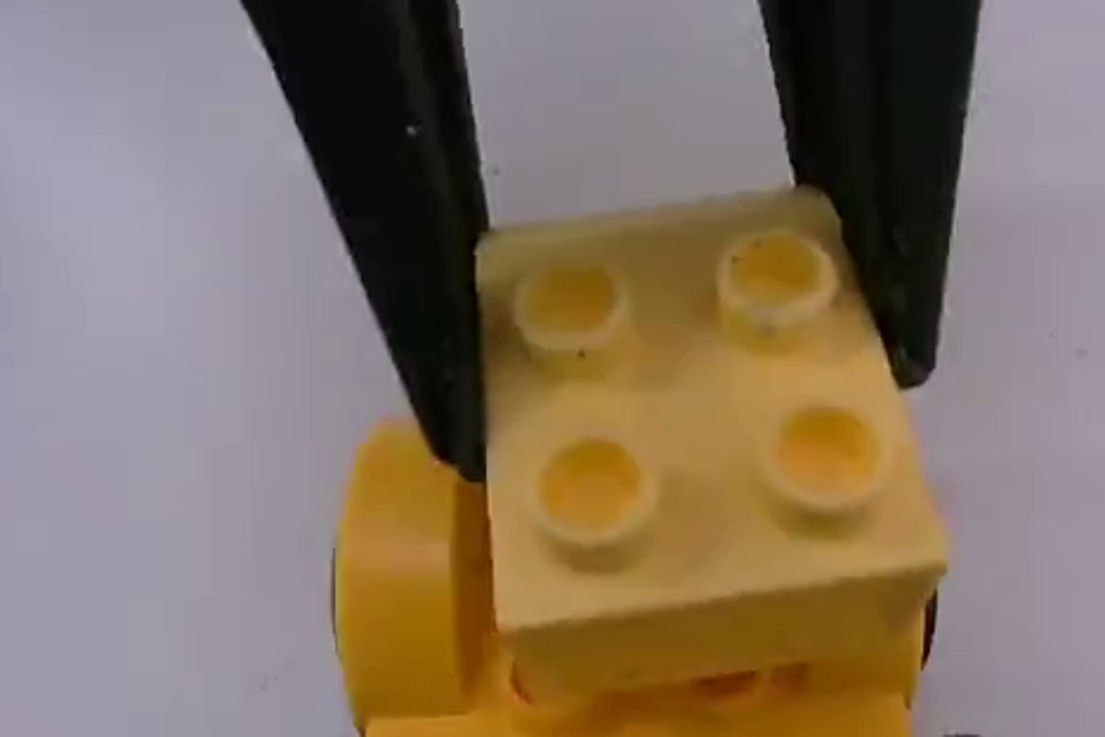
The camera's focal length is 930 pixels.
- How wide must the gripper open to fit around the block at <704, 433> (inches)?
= 1.3
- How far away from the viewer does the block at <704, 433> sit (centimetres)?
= 7.0
